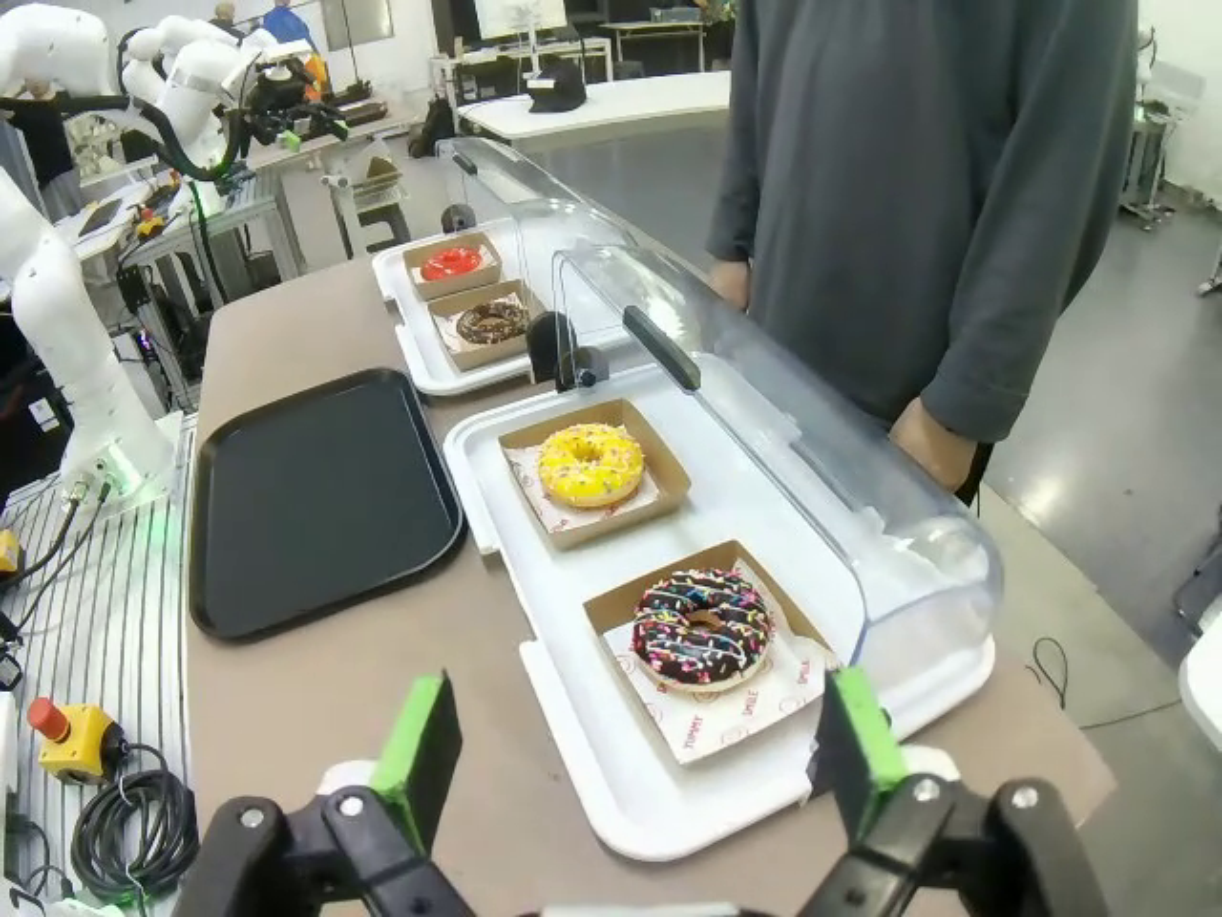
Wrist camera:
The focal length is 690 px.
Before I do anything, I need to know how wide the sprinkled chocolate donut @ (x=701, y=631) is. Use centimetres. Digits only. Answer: 9.1
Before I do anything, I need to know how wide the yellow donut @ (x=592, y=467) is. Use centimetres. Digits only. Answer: 8.8
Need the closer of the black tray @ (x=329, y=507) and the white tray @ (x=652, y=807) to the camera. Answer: white tray
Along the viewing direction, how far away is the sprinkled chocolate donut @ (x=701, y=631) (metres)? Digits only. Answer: 0.444
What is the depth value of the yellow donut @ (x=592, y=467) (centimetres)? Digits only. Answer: 57.6
